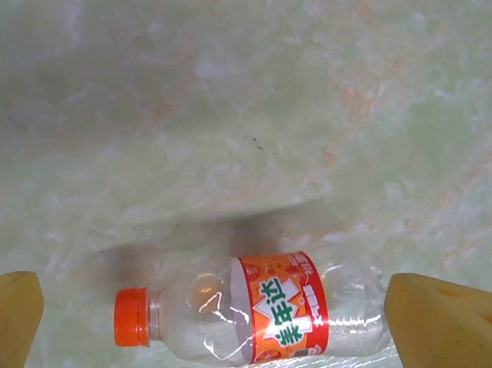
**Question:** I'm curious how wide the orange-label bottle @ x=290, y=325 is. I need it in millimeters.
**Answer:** 40 mm

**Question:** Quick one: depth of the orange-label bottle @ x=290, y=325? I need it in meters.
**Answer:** Roughly 0.182 m.

